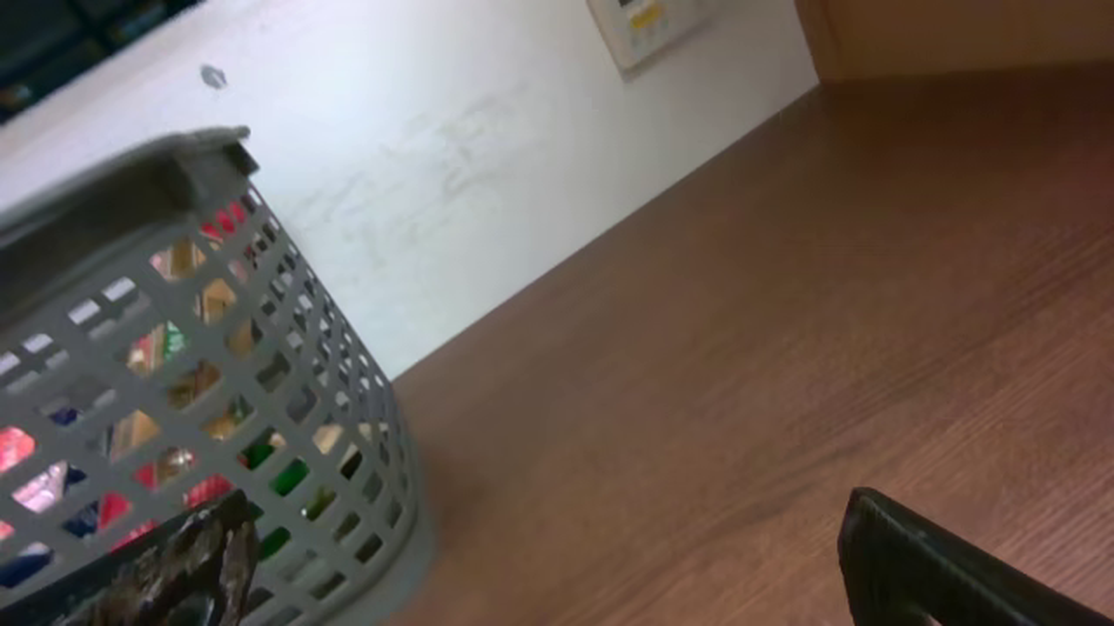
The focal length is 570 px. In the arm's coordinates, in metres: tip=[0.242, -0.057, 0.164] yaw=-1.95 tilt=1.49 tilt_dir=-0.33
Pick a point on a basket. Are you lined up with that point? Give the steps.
Basket: pixel (195, 385)
Where the gripper would land if it went straight down: below the image
Offset right in the image ~ -0.186 m
Offset up in the image ~ 0.141 m
Image right, in the arm's axes = (cos(yaw), sin(yaw)) = (cos(-1.95), sin(-1.95)) = (-0.370, -0.929)
Image up, in the arm's axes = (-sin(yaw), cos(yaw)) = (0.929, -0.370)
Move = offset right * image right + offset up * image up = -0.186 * (-0.370, -0.929) + 0.141 * (0.929, -0.370) = (0.200, 0.121) m
Goal = tip + move = (0.242, -0.057) + (0.200, 0.121) = (0.442, 0.064) m
Length of the move = sqrt(0.200**2 + 0.121**2) = 0.234 m
Lined up (within 0.02 m)? 0.234 >= 0.02, so no
